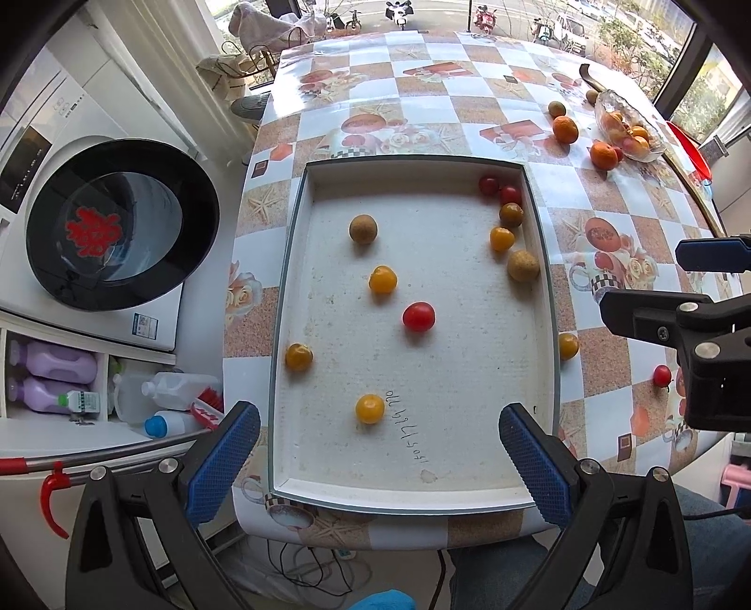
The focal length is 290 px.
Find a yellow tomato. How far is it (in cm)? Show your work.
Location: (369, 409)
Edges: (355, 409), (384, 409)
Size in pixels = 384 - 355 = 29 px
True size ~ 2.1 cm
Distance = focal length * true size / size in pixels = 290 * 2.1 / 29 = 21.0 cm
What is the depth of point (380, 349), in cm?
22.8
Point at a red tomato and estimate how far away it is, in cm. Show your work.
Location: (418, 318)
Edges: (402, 316), (434, 316)
Size in pixels = 434 - 402 = 32 px
True size ~ 2.4 cm
Distance = focal length * true size / size in pixels = 290 * 2.4 / 32 = 21.8 cm
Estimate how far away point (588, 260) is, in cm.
22.9
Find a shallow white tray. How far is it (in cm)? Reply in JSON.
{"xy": [434, 456], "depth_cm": 20.4}
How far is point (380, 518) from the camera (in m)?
0.200
